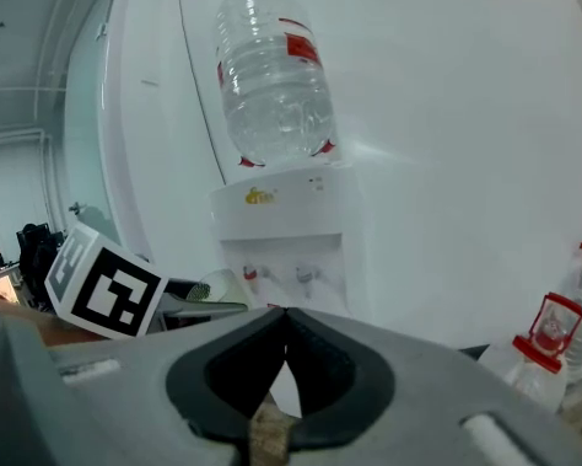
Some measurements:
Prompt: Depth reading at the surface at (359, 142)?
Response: Around 459 mm

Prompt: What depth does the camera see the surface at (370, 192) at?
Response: Around 493 mm

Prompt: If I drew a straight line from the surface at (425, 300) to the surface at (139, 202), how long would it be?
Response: Around 1088 mm

